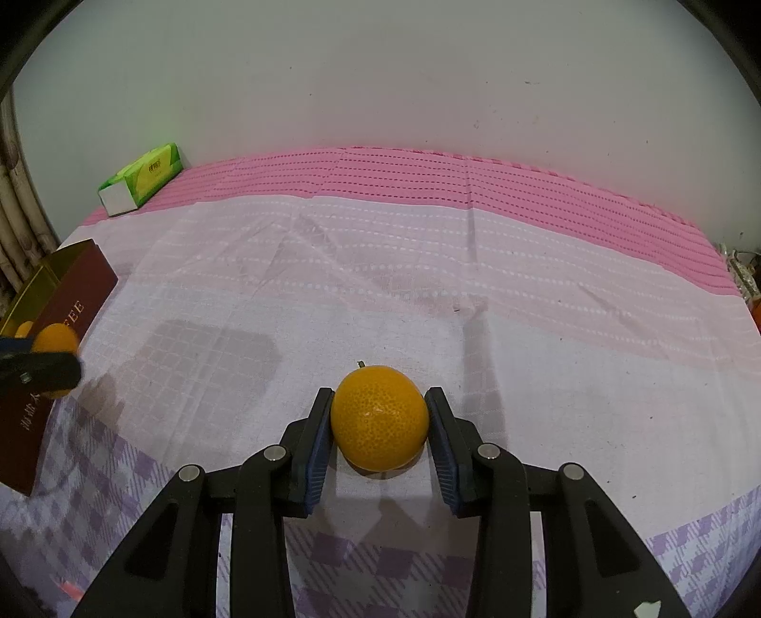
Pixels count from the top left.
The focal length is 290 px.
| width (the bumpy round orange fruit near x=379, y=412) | 0.034m. |
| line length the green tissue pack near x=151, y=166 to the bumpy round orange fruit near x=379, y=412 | 0.493m. |
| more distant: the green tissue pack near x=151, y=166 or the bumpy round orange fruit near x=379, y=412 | The green tissue pack. |
